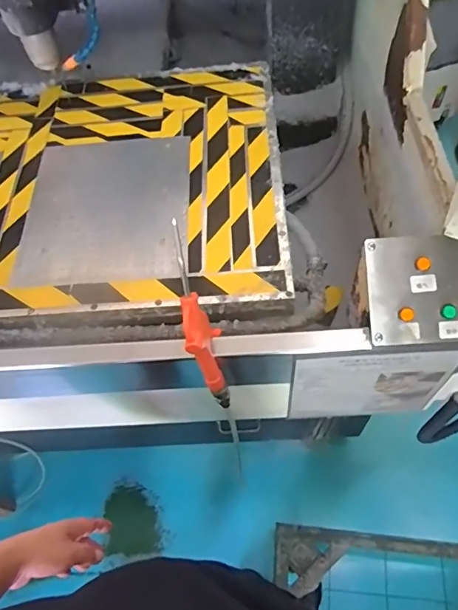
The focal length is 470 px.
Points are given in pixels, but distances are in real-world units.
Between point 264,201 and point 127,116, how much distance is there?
0.368m

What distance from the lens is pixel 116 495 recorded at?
4.399 ft

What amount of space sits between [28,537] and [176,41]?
132.2 centimetres

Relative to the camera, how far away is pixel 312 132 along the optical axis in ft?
3.743

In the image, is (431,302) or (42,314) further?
(42,314)

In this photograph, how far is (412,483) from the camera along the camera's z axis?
1319 mm

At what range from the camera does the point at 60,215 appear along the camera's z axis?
31.80 inches

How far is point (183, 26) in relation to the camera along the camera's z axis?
1373 millimetres

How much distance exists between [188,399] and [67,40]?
68.6 centimetres

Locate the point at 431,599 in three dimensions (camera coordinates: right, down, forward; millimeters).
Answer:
(483, 701, 1114)

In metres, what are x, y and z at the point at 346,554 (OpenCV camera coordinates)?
(0.293, 0.626, 1.170)

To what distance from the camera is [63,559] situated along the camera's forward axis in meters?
0.555

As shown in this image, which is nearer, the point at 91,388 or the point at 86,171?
the point at 91,388

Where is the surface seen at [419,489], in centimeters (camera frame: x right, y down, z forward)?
(53.6, 51.7, 131.2)

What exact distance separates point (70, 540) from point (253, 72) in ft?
2.952

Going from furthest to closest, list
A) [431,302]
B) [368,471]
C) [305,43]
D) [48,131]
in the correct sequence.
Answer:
[368,471] > [305,43] > [48,131] > [431,302]

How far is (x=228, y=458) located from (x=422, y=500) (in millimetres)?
557

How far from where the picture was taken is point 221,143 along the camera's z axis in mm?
873

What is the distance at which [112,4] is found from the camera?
1126mm

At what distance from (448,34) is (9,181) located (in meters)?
1.560

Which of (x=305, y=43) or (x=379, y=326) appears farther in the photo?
(x=305, y=43)

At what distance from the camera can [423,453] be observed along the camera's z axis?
1318 mm

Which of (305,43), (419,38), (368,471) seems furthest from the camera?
(368,471)
